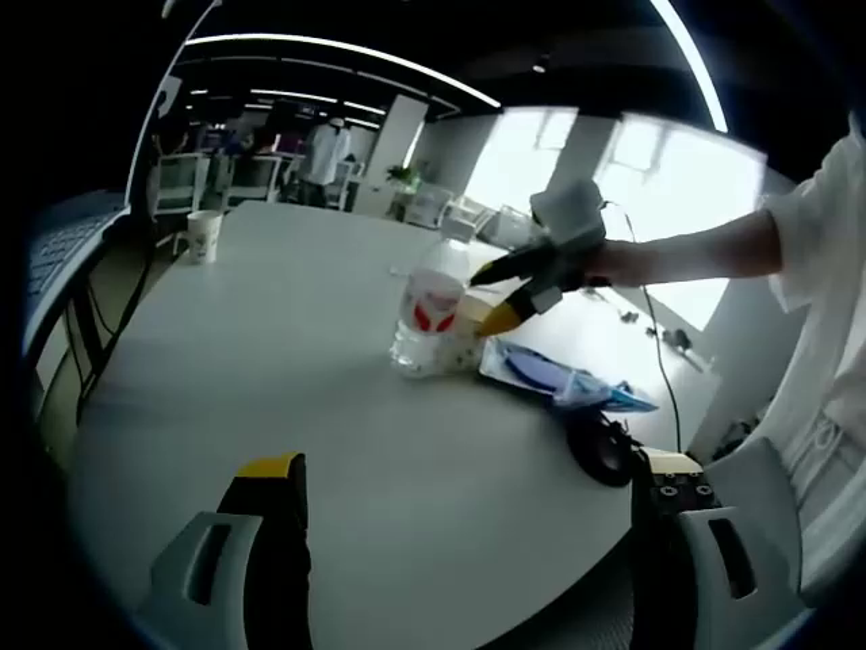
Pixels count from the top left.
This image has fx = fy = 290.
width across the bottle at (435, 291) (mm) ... 53
